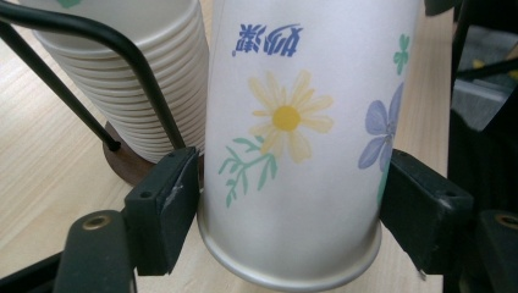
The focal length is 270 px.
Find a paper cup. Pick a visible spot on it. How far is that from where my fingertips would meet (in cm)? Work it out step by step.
Where the fingertips would meet: at (281, 164), depth ≈ 11.4 cm
Paper cup: at (309, 57), depth ≈ 5.7 cm
Ahead = object depth - fingertip depth = 5.7 - 11.4 = -5.7 cm
Right of the fingertips ≈ 0.1 cm
Down from the fingertips ≈ -2.7 cm
Distance = sqrt(ahead^2 + right^2 + down^2) = sqrt((-5.7)^2 + 0.1^2 + (-2.7)^2) = 6.3 cm
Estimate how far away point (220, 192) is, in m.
0.071
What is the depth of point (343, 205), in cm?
6.4
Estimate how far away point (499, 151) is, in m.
0.266
